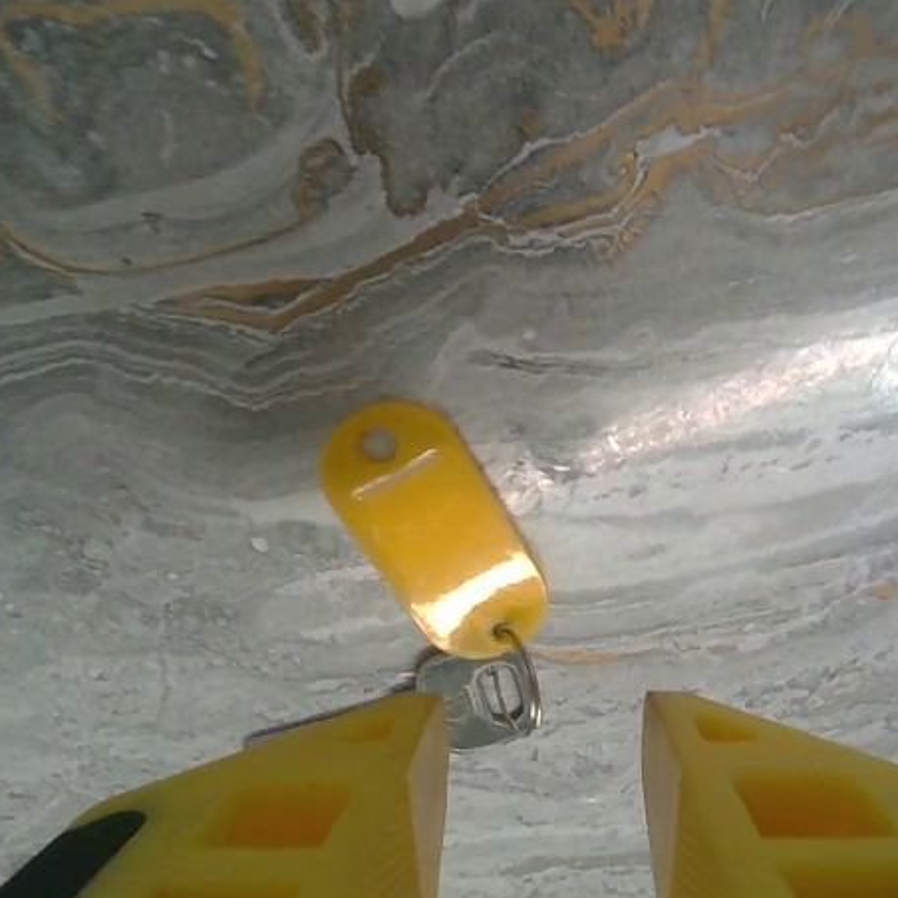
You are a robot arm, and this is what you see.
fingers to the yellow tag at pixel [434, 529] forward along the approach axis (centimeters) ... 3.5
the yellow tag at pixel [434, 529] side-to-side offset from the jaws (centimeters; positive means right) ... -1.7
